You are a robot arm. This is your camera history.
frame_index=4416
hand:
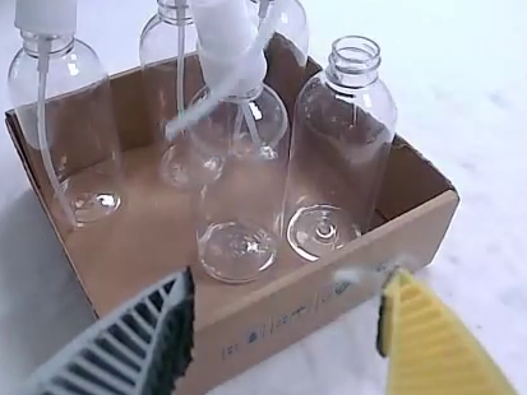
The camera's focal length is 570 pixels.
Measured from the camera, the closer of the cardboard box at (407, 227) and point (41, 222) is the cardboard box at (407, 227).
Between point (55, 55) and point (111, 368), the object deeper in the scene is point (55, 55).
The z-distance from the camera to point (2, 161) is 34.6 cm.
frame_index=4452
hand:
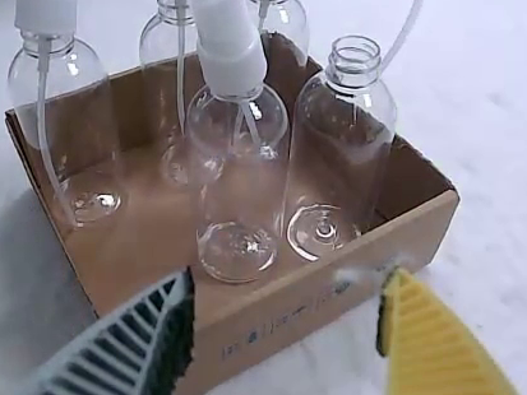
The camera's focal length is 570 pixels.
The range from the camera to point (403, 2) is 46.7 cm.
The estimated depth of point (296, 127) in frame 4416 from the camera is 25.2 cm.
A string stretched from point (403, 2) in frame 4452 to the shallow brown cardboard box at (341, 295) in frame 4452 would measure 30.0 cm.
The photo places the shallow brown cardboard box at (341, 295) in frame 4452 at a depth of 26.0 cm.
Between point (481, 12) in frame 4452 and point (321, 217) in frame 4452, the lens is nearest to point (321, 217) in frame 4452.
